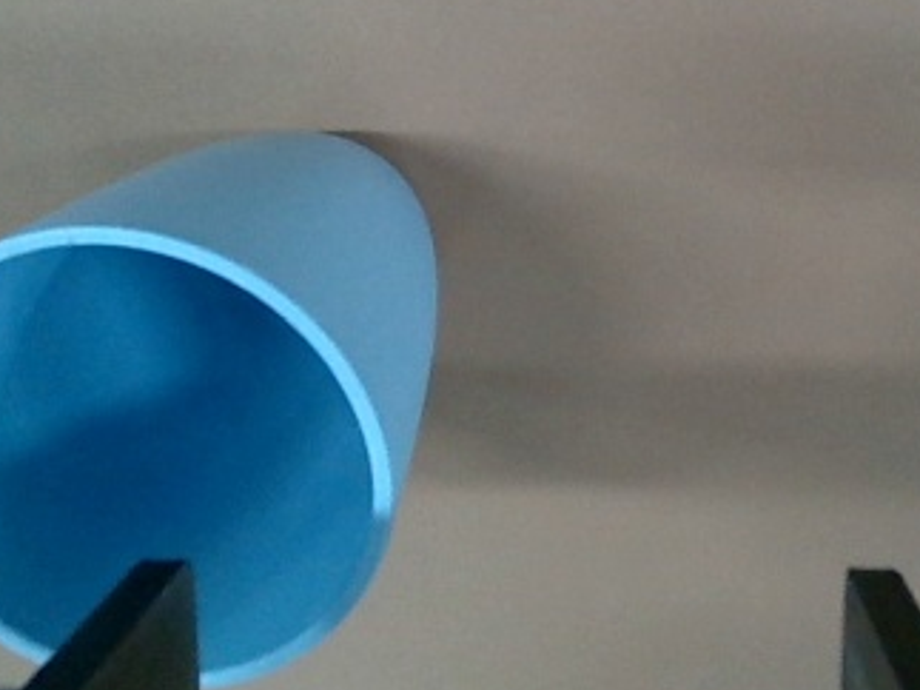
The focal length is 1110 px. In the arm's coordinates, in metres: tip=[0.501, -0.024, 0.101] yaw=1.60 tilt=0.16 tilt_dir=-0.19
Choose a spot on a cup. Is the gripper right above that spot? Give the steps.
Cup: at (180, 372)
Where the gripper would land: (567, 321)
Offset right in the image ≈ -0.083 m
Offset up in the image ≈ 0.000 m
Image right, in the arm's axes = (cos(yaw), sin(yaw)) = (cos(1.60), sin(1.60)) = (-0.029, 1.000)
Image up, in the arm's axes = (-sin(yaw), cos(yaw)) = (-1.000, -0.029)
Move = offset right × image right + offset up × image up = -0.083 × (-0.029, 1.000) + 0.000 × (-1.000, -0.029) = (0.002, -0.083) m
Goal = tip + move = (0.501, -0.024) + (0.002, -0.083) = (0.503, -0.107) m
Length of the move = √(0.002² + (-0.083)²) = 0.083 m
Lined up (within 0.02 m)? 0.083 ≥ 0.02, so no
